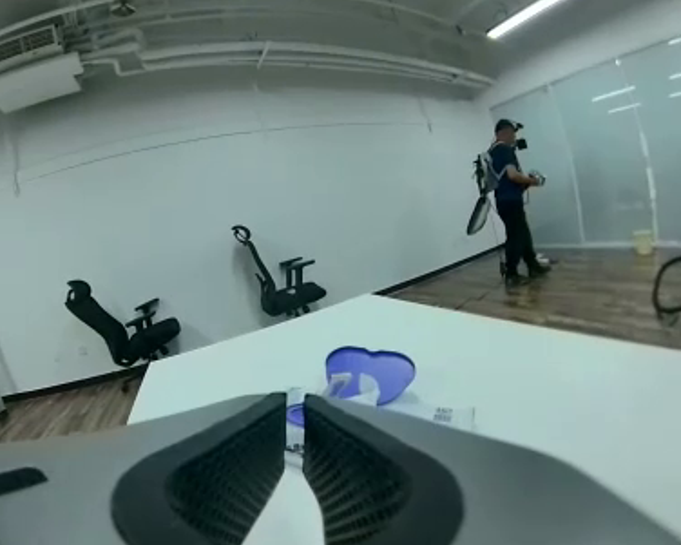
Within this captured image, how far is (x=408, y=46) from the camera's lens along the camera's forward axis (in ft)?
10.47

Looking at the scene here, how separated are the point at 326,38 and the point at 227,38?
1193 millimetres

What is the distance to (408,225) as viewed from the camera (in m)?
3.42

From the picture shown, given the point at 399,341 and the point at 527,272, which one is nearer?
the point at 399,341

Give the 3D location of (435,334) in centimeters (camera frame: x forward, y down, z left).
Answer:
(45.3, 10.2, -16.0)

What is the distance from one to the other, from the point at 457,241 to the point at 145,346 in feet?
12.90

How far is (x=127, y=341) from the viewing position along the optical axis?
5.895 feet

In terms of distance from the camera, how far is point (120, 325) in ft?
6.09

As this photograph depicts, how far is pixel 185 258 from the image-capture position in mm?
2243

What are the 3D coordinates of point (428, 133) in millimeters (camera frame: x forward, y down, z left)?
(3592, -1926, -1281)

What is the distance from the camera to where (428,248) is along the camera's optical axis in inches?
141.37

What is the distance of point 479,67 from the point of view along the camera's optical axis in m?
3.78

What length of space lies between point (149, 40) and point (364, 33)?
8.482 feet

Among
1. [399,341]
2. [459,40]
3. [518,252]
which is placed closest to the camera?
[399,341]

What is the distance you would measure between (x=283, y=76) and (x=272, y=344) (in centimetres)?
318.6

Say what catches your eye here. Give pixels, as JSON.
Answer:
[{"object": "blue lid", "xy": [370, 377]}]

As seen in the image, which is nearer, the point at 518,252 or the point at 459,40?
the point at 518,252

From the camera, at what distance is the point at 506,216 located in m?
2.64
